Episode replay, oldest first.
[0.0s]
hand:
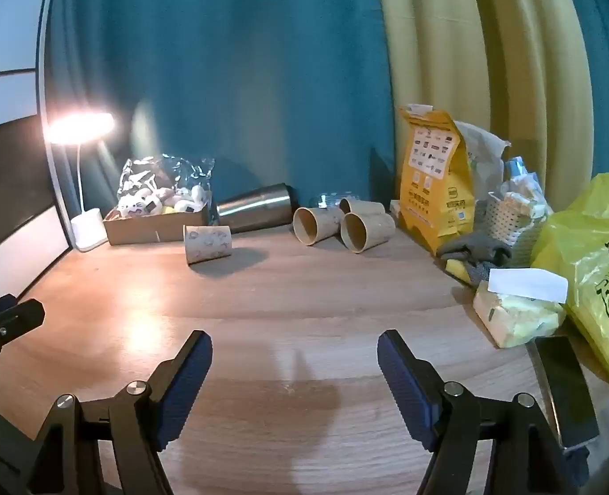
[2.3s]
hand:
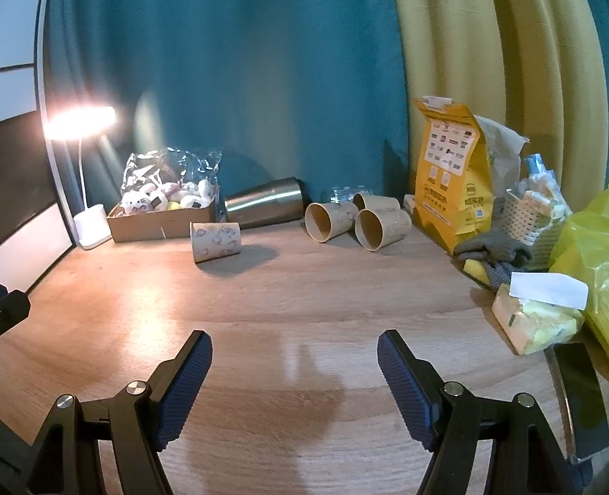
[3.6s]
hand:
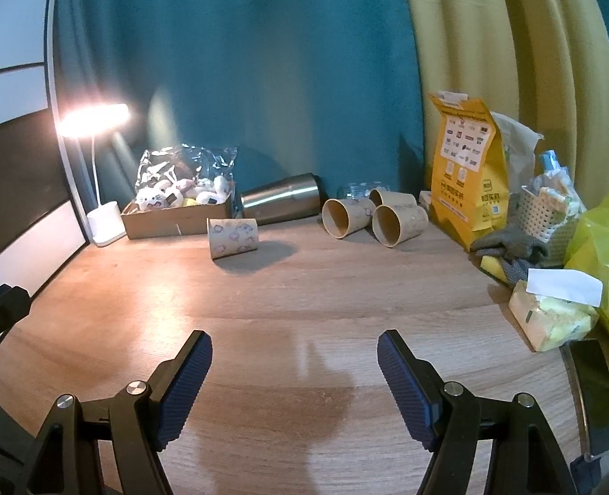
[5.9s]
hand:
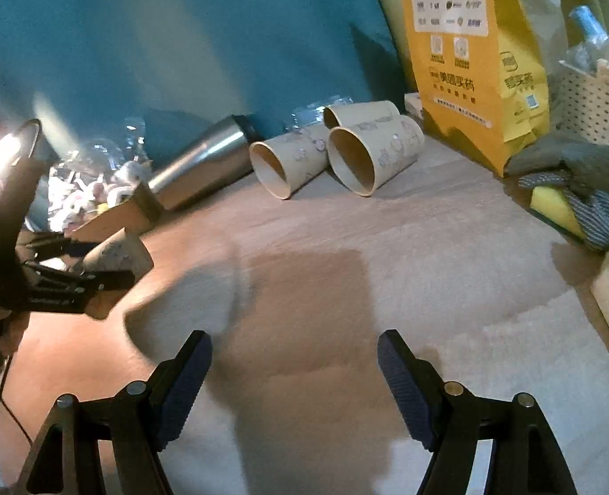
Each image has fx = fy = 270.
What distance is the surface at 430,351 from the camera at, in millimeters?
About 143 mm.
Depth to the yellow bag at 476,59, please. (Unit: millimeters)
About 162 mm.
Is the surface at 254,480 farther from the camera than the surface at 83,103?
Nope.
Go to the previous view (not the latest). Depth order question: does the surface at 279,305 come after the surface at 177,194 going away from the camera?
Nope.
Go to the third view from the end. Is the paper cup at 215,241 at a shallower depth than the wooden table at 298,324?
Nope.
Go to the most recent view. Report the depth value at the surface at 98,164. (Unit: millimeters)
About 355 mm.
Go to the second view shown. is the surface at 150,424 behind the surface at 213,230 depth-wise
Nope.
